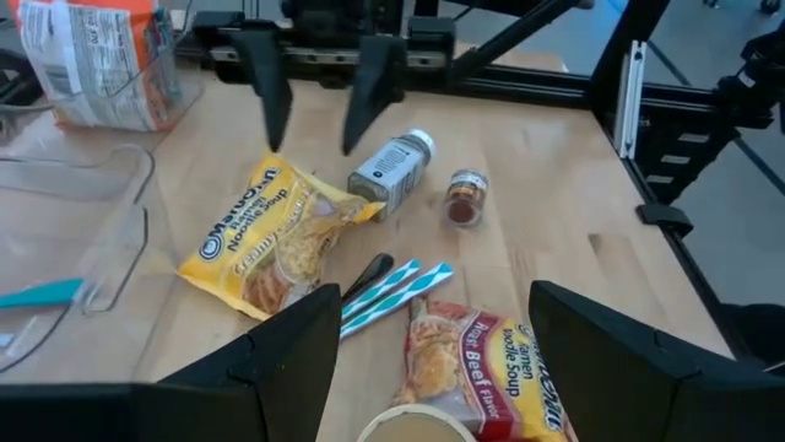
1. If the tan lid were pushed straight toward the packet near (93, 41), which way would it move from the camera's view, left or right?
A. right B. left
B.
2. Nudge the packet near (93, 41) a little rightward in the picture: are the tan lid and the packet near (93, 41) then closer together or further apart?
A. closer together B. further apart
A.
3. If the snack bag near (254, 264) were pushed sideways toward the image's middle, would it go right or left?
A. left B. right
B.
